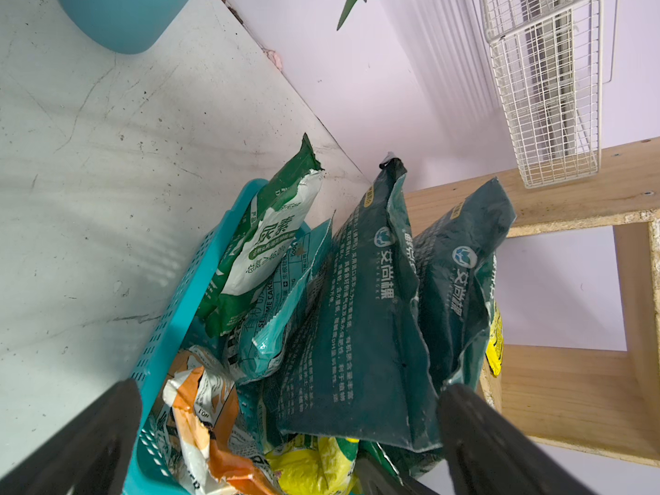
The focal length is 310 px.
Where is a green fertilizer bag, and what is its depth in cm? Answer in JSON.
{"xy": [275, 214], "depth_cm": 23.5}
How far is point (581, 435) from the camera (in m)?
0.513
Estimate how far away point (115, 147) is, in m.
0.318
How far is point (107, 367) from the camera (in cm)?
28.4
